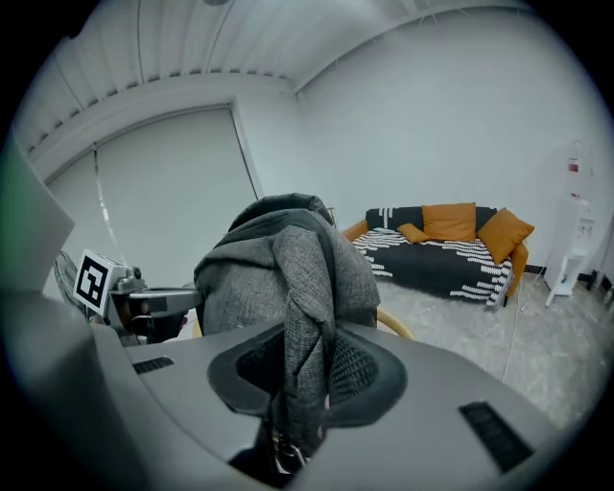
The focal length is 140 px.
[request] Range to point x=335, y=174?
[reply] 248.2 cm from the camera.
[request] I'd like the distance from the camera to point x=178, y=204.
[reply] Around 152.6 cm.
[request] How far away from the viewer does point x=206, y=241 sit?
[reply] The depth is 182.4 cm.
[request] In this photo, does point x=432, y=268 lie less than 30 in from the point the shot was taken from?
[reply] No
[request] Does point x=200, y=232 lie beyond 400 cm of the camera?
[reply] No
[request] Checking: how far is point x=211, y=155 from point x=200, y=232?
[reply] My estimate is 113.5 cm.
